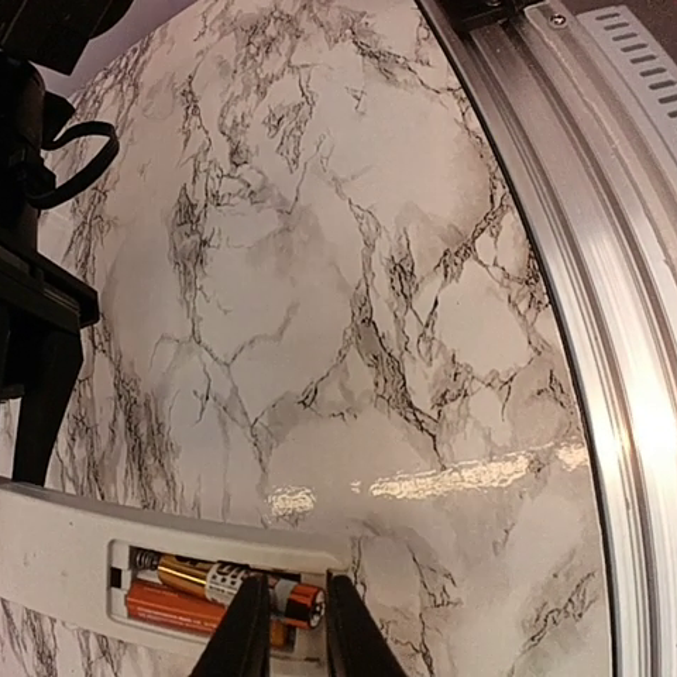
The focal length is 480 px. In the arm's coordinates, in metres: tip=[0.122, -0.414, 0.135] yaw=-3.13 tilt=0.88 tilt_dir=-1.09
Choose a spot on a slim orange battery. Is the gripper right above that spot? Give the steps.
Slim orange battery: pixel (160, 605)
Where the gripper would land: (303, 593)
Error right in the picture ≈ -0.038 m
Error up in the picture ≈ -0.006 m
Picture right, in the arm's axes = (cos(yaw), sin(yaw)) = (cos(-3.13), sin(-3.13)) = (-1.000, -0.012)
Picture up, in the arm's axes = (-sin(yaw), cos(yaw)) = (0.012, -1.000)
Move = error right × picture right + error up × picture up = -0.038 × (-1.000, -0.012) + (-0.006) × (0.012, -1.000) = (0.038, 0.006) m
Target = tip + move = (0.122, -0.414) + (0.038, 0.006) = (0.160, -0.408) m
Distance to move = √(0.038² + 0.006²) = 0.038 m
Lined up (within 0.02 m)? 0.038 ≥ 0.02, so no
